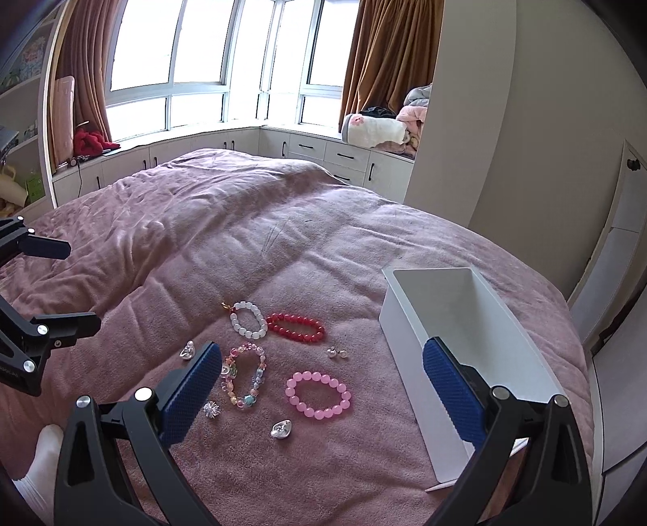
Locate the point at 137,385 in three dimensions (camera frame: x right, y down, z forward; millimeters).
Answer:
(-236, 147, 224)

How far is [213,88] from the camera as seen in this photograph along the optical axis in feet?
5.86

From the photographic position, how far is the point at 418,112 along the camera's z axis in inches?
49.78

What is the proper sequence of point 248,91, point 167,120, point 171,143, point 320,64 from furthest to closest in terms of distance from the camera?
1. point 248,91
2. point 320,64
3. point 167,120
4. point 171,143

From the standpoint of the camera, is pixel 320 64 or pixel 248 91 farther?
pixel 248 91

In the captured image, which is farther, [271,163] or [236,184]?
[271,163]

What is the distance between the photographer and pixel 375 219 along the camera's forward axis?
656 millimetres

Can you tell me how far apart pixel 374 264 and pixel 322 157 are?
1.50m

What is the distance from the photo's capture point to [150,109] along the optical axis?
4.655 feet

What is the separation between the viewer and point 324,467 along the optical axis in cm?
20.1

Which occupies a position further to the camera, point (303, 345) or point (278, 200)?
point (278, 200)

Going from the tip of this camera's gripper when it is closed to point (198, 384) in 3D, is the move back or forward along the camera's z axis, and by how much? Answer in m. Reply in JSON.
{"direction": "back", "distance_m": 0.046}

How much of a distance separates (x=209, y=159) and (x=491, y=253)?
44.81 inches

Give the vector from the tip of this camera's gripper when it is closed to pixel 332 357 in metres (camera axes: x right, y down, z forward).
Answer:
(0.011, 0.083, 0.191)

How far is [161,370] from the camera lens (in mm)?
249

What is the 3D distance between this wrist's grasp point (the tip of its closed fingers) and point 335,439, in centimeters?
18.4

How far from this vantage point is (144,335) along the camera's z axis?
0.28 metres

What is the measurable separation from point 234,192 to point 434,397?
0.59 m

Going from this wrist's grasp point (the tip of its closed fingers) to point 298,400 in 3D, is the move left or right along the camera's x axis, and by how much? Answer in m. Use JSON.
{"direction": "left", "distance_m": 0.031}

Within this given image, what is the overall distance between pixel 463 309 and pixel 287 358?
0.30m

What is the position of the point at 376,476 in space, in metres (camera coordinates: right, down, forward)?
(0.057, 0.221, 0.193)

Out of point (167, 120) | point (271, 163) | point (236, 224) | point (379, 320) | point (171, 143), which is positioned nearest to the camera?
point (379, 320)

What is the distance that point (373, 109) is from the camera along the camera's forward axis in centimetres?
145.7

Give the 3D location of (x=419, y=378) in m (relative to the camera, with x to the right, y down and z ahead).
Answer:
(0.109, 0.124, 0.250)

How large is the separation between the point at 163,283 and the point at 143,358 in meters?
0.14

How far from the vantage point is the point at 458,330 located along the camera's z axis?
0.38m

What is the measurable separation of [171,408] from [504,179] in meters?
1.37
